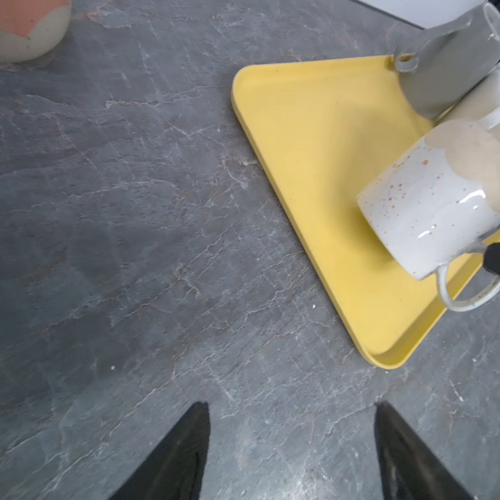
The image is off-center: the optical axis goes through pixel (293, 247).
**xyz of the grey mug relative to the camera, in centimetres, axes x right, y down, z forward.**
(18.0, -21.3, 33.1)

